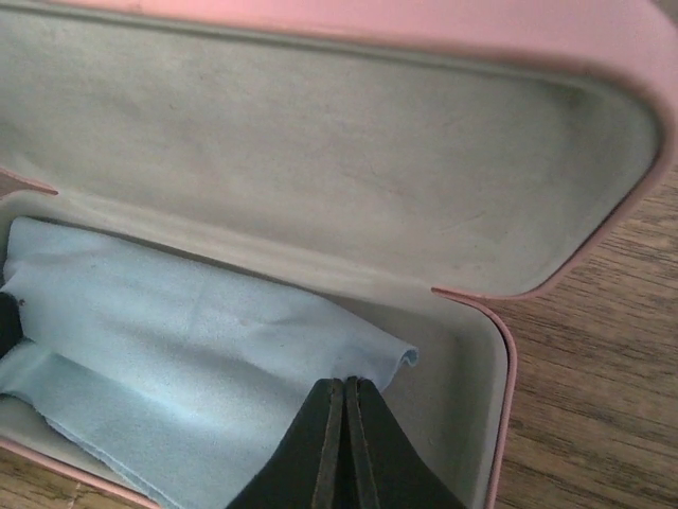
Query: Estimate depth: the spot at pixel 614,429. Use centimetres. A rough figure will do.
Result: 10 cm.
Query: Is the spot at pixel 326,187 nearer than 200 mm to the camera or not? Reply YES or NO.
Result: YES.
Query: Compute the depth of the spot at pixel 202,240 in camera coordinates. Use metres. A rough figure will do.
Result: 0.12 m.
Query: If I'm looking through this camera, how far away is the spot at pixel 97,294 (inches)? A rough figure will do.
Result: 5 in.
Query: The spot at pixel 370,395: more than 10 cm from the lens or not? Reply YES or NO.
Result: NO.
